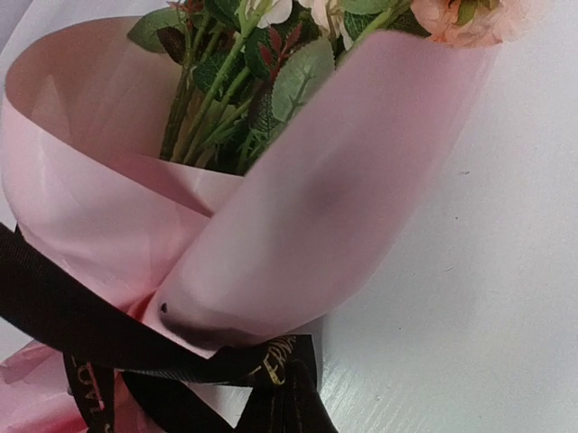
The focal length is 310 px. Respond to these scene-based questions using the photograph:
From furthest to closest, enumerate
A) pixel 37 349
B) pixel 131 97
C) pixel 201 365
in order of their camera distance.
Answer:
pixel 131 97
pixel 37 349
pixel 201 365

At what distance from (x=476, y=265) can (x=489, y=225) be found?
2.2cm

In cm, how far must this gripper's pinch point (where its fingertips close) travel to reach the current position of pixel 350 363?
6.6

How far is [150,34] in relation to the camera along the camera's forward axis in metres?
0.155

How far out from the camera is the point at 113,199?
8.5 centimetres

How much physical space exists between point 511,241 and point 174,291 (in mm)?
158

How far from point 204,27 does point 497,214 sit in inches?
7.50

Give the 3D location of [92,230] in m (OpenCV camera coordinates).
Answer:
(-0.060, 0.004, 0.086)

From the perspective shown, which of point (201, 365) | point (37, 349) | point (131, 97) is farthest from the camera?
point (131, 97)

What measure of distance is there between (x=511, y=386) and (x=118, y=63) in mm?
292

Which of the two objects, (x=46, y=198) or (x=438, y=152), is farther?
(x=438, y=152)

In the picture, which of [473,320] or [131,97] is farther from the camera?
[131,97]

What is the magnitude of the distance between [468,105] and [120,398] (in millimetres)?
228

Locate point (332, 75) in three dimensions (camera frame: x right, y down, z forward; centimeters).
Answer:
(2.1, -5.9, 12.0)

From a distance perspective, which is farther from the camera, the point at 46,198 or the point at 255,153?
the point at 255,153

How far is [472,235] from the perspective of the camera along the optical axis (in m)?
0.138

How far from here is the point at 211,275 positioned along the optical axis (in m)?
0.078

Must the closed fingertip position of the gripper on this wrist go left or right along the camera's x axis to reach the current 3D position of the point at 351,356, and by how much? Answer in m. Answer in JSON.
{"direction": "right", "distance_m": 0.033}

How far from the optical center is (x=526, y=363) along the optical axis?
0.396 feet

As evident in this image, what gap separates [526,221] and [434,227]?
5.5cm

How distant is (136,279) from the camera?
0.089 metres

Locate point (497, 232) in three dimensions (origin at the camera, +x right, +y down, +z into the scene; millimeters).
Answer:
(111, 8, 135)

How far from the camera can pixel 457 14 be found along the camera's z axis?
0.108m

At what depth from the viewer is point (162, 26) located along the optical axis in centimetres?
15.2

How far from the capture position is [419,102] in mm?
137

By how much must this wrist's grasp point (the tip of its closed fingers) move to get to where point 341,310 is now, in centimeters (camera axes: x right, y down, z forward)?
(2.8, -0.4, 5.6)

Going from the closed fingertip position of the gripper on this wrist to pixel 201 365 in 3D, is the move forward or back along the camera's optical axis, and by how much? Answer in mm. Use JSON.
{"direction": "back", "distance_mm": 19}
